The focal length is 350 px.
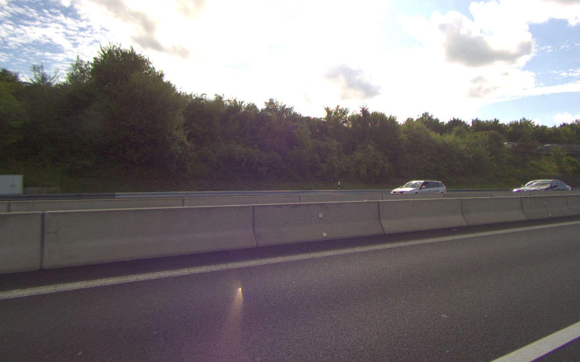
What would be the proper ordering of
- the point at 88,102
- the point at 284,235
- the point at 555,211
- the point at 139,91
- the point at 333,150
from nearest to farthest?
the point at 284,235 < the point at 555,211 < the point at 139,91 < the point at 88,102 < the point at 333,150

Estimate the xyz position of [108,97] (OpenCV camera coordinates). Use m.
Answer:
(-12.74, -5.62, 23.79)

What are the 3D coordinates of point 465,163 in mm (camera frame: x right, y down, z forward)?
(24341, -2365, 49084)

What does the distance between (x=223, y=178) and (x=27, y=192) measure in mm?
13575

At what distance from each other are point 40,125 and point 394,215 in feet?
77.8

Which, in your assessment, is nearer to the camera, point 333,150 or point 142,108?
point 142,108

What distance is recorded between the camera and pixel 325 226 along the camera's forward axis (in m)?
7.90

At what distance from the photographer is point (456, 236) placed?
8.50 metres

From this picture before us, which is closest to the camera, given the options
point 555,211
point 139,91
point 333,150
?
point 555,211

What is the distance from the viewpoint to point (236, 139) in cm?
3221

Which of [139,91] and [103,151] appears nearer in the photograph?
[139,91]

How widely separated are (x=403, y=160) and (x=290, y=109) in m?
15.2

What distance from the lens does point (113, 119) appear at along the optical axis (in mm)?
24474

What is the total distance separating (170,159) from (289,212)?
1953 cm

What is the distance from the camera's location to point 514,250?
23.8 feet

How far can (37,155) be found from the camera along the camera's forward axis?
76.0 feet

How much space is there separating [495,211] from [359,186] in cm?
2349

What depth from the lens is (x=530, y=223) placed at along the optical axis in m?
10.8

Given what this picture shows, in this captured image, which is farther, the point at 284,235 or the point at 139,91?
the point at 139,91

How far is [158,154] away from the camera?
24671 mm

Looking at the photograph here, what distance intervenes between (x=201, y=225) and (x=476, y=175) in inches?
2025

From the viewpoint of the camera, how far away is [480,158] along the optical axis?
173 ft

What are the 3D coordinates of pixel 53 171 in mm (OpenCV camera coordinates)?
(-15452, -566, 22077)
